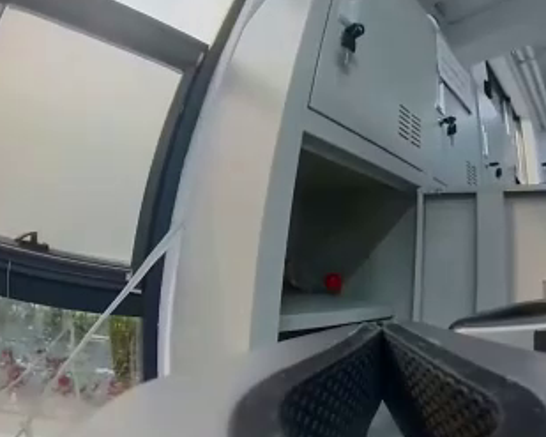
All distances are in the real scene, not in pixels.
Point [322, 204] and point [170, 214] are 51.3 cm apart.
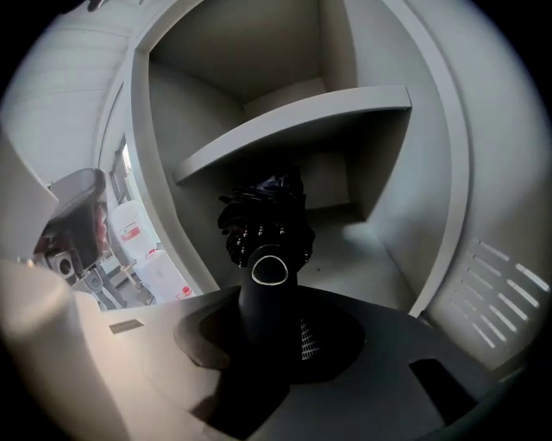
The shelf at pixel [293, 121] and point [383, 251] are 23.7 cm apart.
